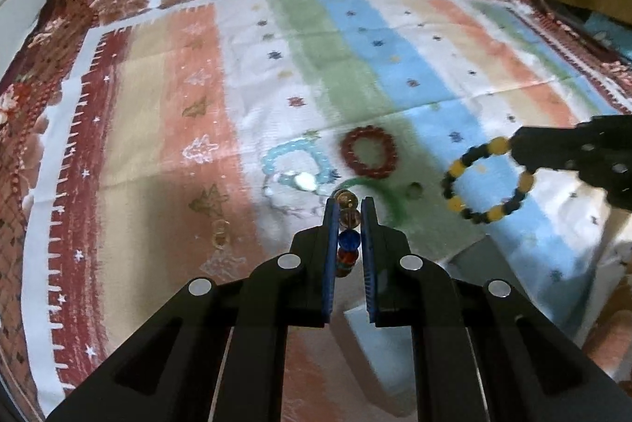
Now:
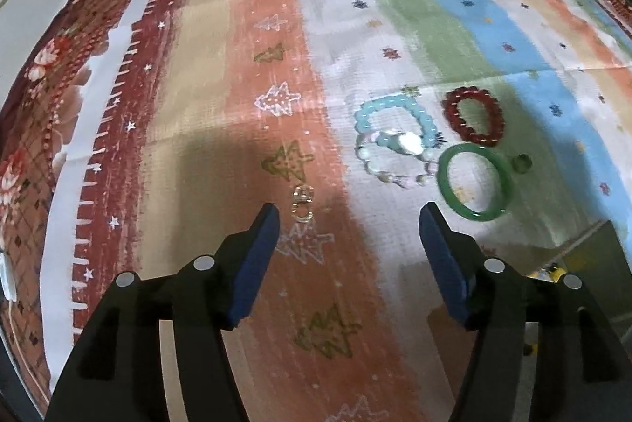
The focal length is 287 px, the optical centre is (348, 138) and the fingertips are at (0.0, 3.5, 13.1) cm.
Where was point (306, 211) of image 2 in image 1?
[224, 240]
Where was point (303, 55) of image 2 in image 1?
[222, 109]
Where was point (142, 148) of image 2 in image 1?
[97, 192]
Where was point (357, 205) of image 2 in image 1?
[263, 234]
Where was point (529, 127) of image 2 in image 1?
[424, 156]
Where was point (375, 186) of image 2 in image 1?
[277, 218]
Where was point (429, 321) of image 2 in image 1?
[327, 325]
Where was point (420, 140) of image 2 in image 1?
[314, 178]
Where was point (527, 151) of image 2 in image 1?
[419, 178]
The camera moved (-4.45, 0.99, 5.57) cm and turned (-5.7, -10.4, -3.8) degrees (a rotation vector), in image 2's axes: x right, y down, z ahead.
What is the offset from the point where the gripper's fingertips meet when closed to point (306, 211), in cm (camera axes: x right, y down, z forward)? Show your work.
Same point in image 1: (224, 240)
Lens distortion: too large to triangulate
Depth ≈ 20.8 cm
Right of the camera = (x - centre x) × depth / focal length = (306 - 348) × 20.8 / 287 = -3.0 cm
Down from the camera = (y - centre y) × depth / focal length = (211 - 138) × 20.8 / 287 = 5.3 cm
Offset = (right, down, depth) - fingertips = (-3.0, 5.3, 20.8) - (0.0, 3.5, 13.1) = (-3.0, 1.8, 7.7) cm
Between the fingers? no
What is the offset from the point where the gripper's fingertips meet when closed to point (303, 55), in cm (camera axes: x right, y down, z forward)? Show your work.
Same point in image 1: (222, 109)
Lens distortion: too large to triangulate
Depth ≈ 30.2 cm
Right of the camera ≈ -4.9 cm
Down from the camera ≈ -9.0 cm
Offset = (right, down, depth) - fingertips = (-4.9, -9.0, 30.2) - (0.0, 3.5, 13.1) = (-4.9, -12.5, 17.1) cm
Between the fingers? no
